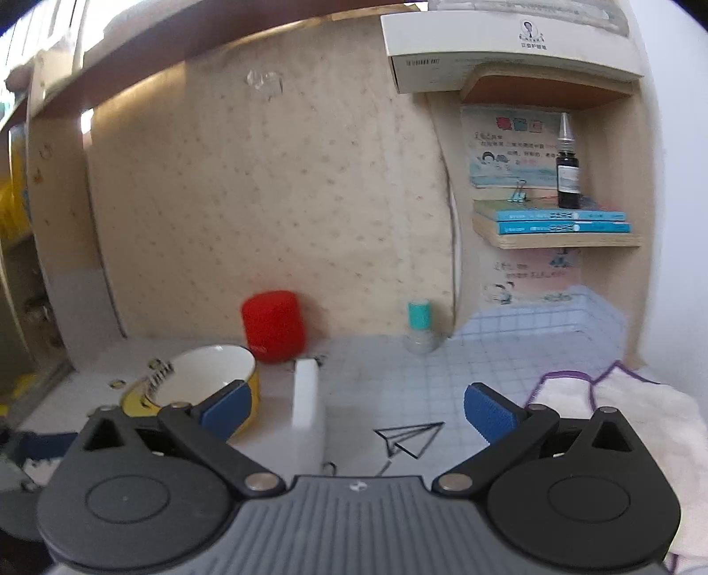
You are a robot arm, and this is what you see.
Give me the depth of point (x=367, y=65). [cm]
32 cm
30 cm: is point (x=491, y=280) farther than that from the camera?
Yep
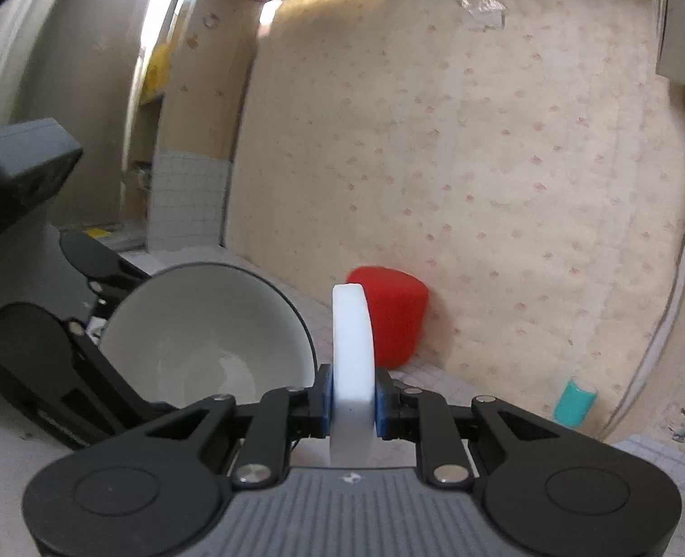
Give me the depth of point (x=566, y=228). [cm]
22 cm
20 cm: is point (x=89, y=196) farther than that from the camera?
Yep
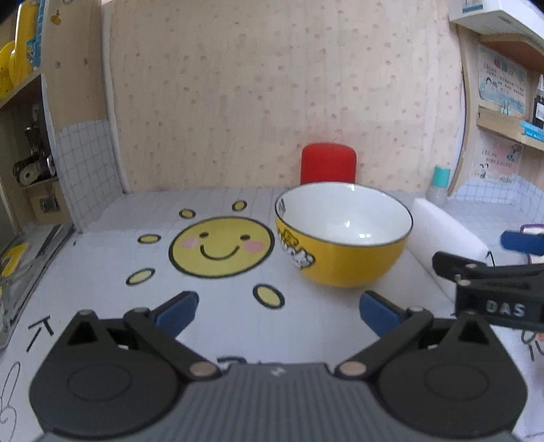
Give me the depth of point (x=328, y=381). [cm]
5 cm
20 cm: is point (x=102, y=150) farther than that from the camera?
Yep
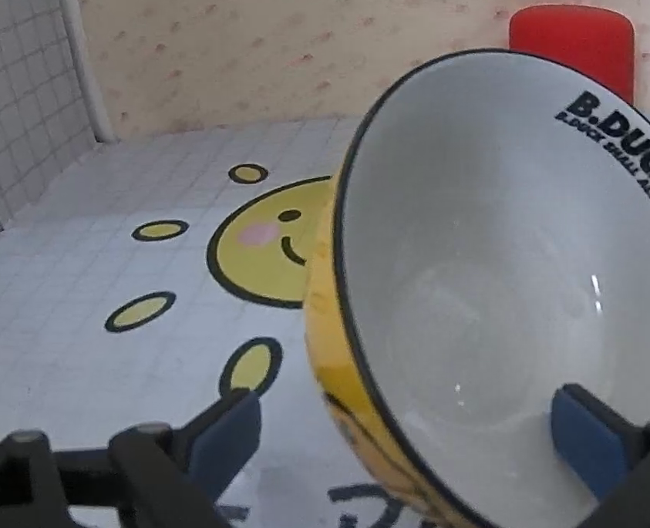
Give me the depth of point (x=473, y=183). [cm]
14 cm
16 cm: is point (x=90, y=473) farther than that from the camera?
Nope
